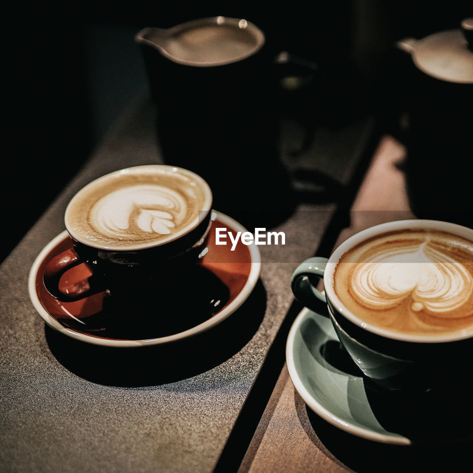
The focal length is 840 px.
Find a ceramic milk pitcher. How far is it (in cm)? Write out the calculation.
Location: (219, 110)
Opposite edges: (185, 23), (263, 224)
Span in pixels = sqrt((263 - 185)^2 + (224 - 23)^2) = 216 px
Real span ≈ 16.4 cm
Depth = focal length * real span / span in pixels = 840 * 16.4 / 216 = 63.8 cm
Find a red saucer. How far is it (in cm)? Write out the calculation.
Location: (95, 311)
Opposite edges: (37, 311), (259, 273)
Span in pixels = sqrt((259 - 37)^2 + (311 - 273)^2) = 225 px
Real span ≈ 14.2 cm
Depth = focal length * real span / span in pixels = 840 * 14.2 / 225 = 53.0 cm
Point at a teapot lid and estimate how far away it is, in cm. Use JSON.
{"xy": [469, 53], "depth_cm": 58.9}
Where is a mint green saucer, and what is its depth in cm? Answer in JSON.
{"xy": [352, 386], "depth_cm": 49.0}
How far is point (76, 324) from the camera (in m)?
0.516
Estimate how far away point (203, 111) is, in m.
0.622
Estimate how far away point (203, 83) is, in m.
0.607
